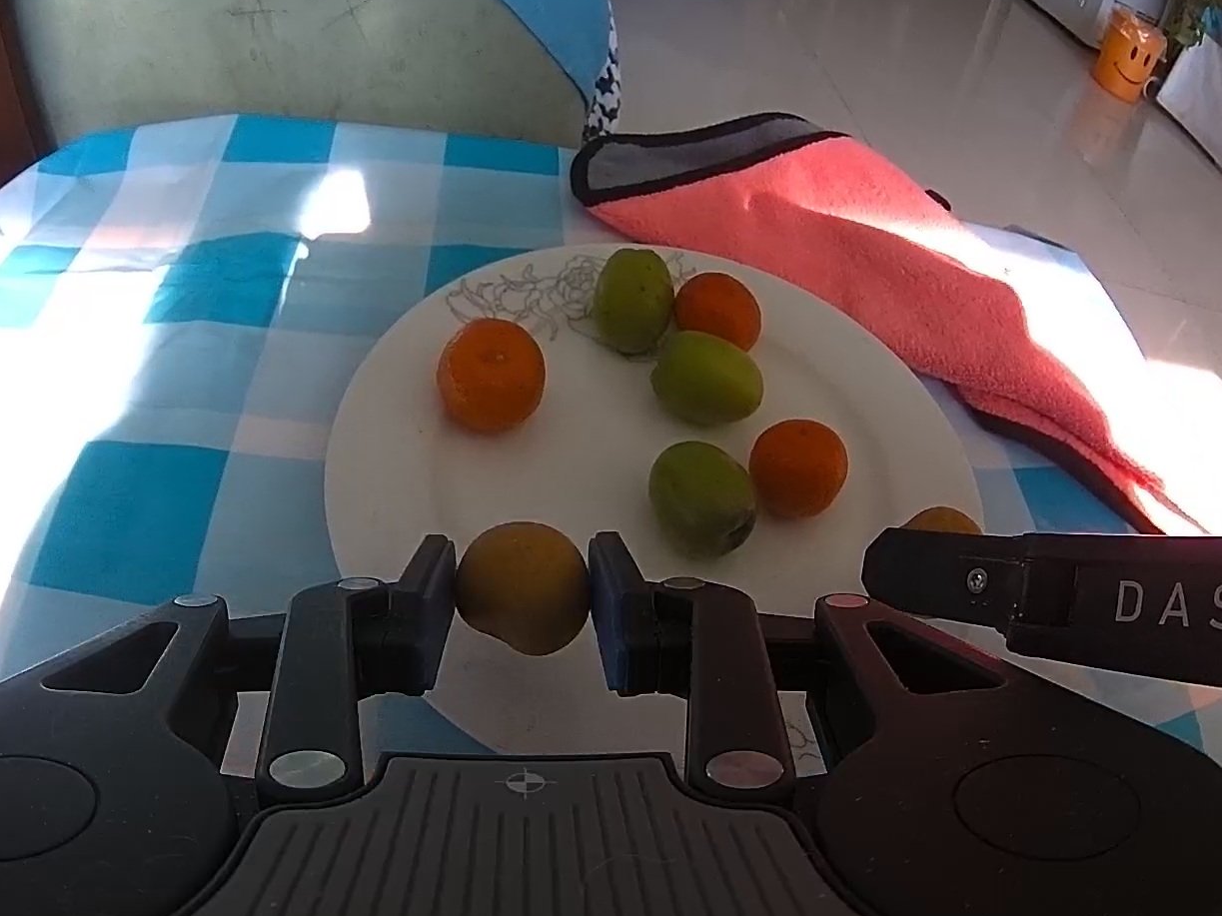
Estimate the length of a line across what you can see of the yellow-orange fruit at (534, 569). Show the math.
True span: about 2.3 cm
Endpoints: (497, 640), (555, 530)
Span in pixels = sqrt((555 - 497)^2 + (640 - 530)^2) = 124 px
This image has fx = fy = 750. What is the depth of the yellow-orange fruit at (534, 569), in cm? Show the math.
Distance = focal length * true span / span in pixels = 750 * 2.3 / 124 = 13.9 cm
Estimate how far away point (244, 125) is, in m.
0.347
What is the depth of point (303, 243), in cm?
29.9
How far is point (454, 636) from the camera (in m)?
0.176
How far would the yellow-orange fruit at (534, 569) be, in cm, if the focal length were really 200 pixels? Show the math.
Distance = focal length * true span / span in pixels = 200 * 2.3 / 124 = 3.7 cm
